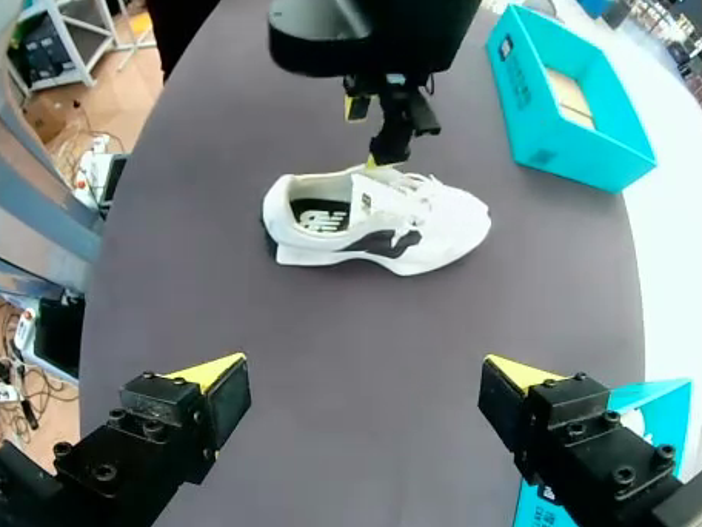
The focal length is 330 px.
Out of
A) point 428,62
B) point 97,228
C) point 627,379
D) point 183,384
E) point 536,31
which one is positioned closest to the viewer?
point 183,384

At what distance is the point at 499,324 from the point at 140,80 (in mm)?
1975

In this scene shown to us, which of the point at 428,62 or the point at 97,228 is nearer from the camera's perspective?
the point at 428,62

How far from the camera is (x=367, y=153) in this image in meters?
0.462

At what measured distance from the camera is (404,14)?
12.8cm

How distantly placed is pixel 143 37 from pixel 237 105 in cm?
194.2

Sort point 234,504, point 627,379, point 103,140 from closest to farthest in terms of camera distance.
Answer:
point 234,504 < point 627,379 < point 103,140

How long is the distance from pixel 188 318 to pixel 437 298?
1.062ft

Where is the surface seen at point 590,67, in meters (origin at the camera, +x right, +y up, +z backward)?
(0.612, 0.496, -0.545)

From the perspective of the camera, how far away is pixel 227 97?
1.516 ft

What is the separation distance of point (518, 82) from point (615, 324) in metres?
0.485

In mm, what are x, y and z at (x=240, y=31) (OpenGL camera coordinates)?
(-234, 470, -513)

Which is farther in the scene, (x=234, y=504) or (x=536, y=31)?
(x=536, y=31)

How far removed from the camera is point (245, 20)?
524mm

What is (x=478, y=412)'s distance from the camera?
1.250ft

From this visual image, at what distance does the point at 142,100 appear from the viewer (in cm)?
128.1

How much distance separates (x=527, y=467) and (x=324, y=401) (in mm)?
327

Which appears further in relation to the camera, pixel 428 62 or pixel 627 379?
pixel 627 379

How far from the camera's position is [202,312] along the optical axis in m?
0.374

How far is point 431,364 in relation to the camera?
392 mm

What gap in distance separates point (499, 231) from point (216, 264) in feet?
1.336

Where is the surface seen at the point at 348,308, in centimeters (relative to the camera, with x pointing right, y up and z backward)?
(-0.3, -5.6, -39.9)

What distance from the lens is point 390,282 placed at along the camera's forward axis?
1.361 feet
